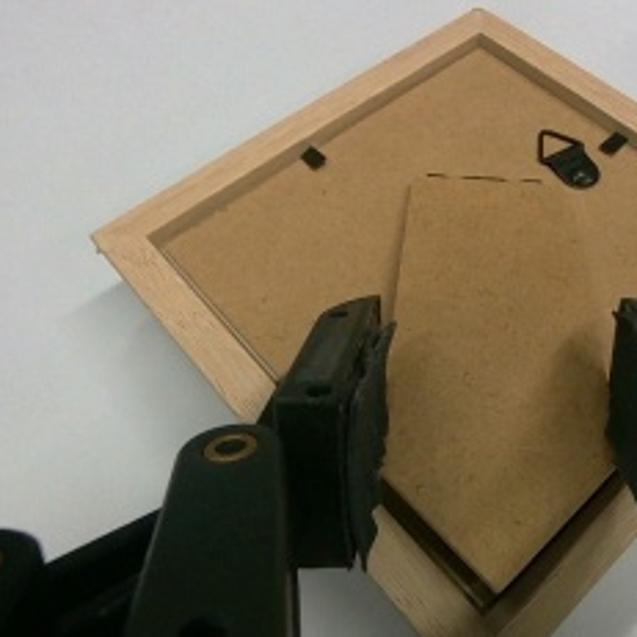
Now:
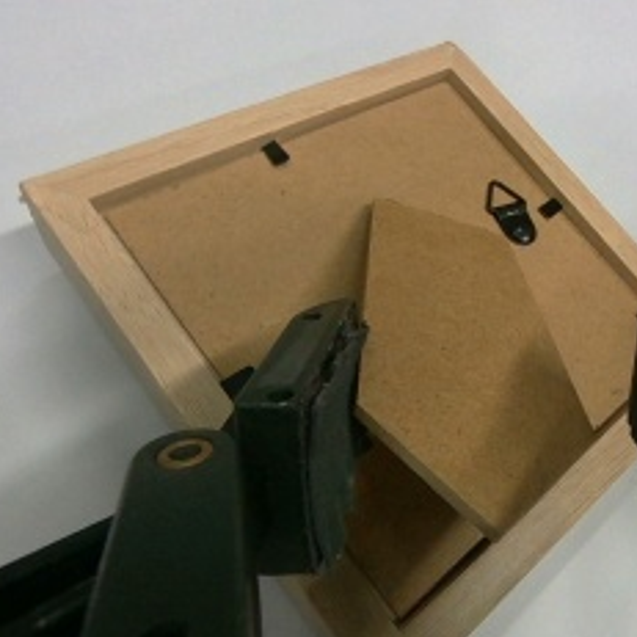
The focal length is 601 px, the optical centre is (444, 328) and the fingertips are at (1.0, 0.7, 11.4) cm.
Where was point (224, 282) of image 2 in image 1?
[275, 287]
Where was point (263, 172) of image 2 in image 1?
[303, 177]
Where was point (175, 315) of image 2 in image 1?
[227, 325]
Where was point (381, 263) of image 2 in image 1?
[419, 241]
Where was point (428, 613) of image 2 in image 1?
[524, 598]
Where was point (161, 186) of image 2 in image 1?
[211, 211]
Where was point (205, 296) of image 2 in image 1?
[257, 302]
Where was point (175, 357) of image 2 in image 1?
[230, 363]
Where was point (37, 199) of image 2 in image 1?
[104, 246]
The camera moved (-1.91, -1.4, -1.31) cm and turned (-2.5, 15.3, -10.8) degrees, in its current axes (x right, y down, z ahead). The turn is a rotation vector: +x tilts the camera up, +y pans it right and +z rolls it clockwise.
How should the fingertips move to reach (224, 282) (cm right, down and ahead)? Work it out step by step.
Match in image 1: (275, 287)
Lens distortion: small
Without the rotation = (275, 287) rotated by (2.5, -15.3, 10.8) degrees = (98, 203)
Parallax in x = 98 - 224 = -126 px
Pixels from centre = 98 - 444 = -346 px
Depth = (focal length * move right - pixels from centre * move ahead) / parallax = (601 * (-1.91) - (-346) * (-1.31)) / (-126) = (-1147.91 - 453.26) / (-126) = -1601.17 / (-126) = 12.7 cm
Right of the camera = (x - centre x) * depth / focal length = (224 - 444) * 12.7 / 601 = -4.6 cm
Down from the camera = (y - centre y) * depth / focal length = (282 - 328) * 12.7 / 601 = -1.0 cm
Offset = (right, down, depth) - fingertips = (-4.6, -1.0, 12.7) - (1.0, 0.7, 11.4) = (-5.6, -1.7, 1.3) cm
Would the fingertips close on that exact spot? no
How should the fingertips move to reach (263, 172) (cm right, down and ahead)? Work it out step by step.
Match in image 1: (303, 177)
Lens distortion: small
Without the rotation = (303, 177) rotated by (2.5, -15.3, 10.8) degrees = (154, 89)
Parallax in x = 154 - 263 = -109 px
Pixels from centre = 154 - 444 = -290 px
Depth = (focal length * move right - pixels from centre * move ahead) / parallax = (601 * (-1.91) - (-290) * (-1.31)) / (-109) = (-1147.91 - 379.9) / (-109) = -1527.81 / (-109) = 14.0 cm
Right of the camera = (x - centre x) * depth / focal length = (263 - 444) * 14.0 / 601 = -4.2 cm
Down from the camera = (y - centre y) * depth / focal length = (172 - 328) * 14.0 / 601 = -3.6 cm
Offset = (right, down, depth) - fingertips = (-4.2, -3.6, 14.0) - (1.0, 0.7, 11.4) = (-5.2, -4.3, 2.6) cm
Would the fingertips close on that exact spot? no
